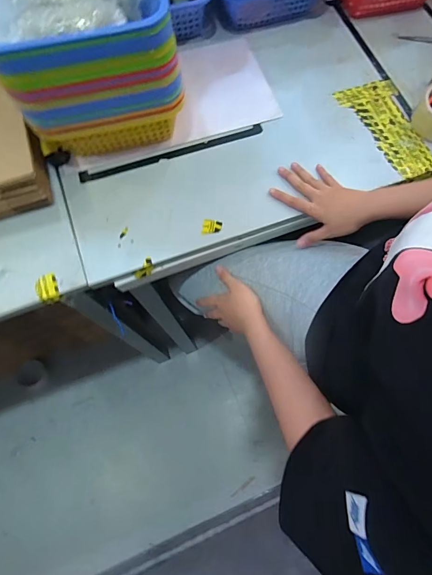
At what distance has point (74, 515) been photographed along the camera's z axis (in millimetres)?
1184

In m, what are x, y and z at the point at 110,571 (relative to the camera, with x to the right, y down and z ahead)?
(-0.280, 0.783, 1.091)

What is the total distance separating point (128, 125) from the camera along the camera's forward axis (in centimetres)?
57.1

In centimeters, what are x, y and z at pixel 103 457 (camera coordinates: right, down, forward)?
(-33.9, 52.9, 123.2)

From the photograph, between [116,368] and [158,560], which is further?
[116,368]

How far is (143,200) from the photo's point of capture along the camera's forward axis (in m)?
0.61

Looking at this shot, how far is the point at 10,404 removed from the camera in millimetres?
1271

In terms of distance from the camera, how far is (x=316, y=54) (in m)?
0.70

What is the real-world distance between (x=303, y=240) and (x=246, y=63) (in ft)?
1.21

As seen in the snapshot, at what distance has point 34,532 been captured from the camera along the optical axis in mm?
1167

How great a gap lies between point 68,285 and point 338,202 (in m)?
0.41

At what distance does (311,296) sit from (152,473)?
927mm

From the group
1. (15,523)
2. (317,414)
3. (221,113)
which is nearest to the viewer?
(317,414)

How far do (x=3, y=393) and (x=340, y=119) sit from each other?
1249mm

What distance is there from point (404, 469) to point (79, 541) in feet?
3.85

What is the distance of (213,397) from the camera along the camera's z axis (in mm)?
1237

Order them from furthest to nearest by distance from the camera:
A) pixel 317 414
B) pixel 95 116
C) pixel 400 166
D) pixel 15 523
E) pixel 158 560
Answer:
pixel 15 523, pixel 158 560, pixel 400 166, pixel 95 116, pixel 317 414

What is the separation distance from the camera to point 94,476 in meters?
1.22

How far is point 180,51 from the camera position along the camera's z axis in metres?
0.70

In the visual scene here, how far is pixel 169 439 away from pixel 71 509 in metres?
0.34

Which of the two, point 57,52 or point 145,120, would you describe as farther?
point 145,120

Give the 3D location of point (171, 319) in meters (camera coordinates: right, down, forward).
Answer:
(-0.104, 0.080, 0.970)
